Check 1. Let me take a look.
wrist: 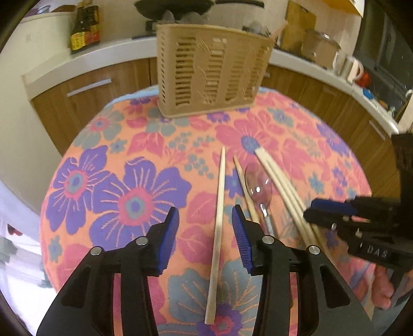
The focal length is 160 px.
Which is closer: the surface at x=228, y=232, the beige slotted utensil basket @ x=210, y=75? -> the surface at x=228, y=232
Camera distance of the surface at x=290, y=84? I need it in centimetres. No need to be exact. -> about 49cm
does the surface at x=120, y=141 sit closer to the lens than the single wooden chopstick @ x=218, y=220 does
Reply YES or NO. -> NO
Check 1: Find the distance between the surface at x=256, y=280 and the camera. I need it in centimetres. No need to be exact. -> about 12cm
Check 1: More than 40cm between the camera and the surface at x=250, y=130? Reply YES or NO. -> NO
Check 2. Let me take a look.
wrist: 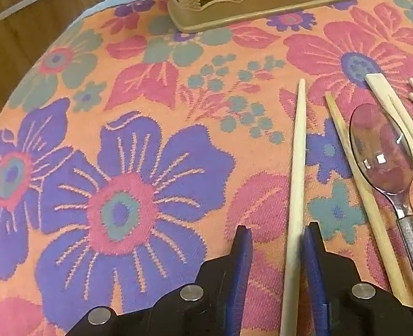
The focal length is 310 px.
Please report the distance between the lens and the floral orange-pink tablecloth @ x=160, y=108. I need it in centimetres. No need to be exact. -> about 18cm
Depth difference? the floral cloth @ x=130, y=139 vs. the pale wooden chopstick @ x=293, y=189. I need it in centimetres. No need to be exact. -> about 3cm
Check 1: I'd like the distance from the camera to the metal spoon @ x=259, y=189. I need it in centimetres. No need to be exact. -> about 17cm
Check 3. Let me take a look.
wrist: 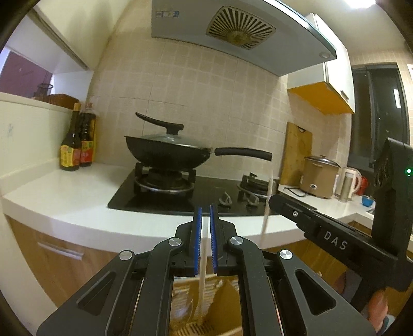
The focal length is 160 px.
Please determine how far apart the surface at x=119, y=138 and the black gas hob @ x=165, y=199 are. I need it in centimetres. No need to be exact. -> about 51cm
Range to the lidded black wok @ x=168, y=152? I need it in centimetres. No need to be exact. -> about 43cm
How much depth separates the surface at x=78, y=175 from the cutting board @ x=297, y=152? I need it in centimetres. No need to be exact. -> about 59cm
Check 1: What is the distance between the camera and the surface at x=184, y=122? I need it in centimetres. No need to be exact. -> about 23cm
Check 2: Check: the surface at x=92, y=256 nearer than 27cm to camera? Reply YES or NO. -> YES
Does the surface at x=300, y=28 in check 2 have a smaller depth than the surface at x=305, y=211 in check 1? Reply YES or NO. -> NO
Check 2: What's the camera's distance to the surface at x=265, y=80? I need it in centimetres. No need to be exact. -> about 18cm
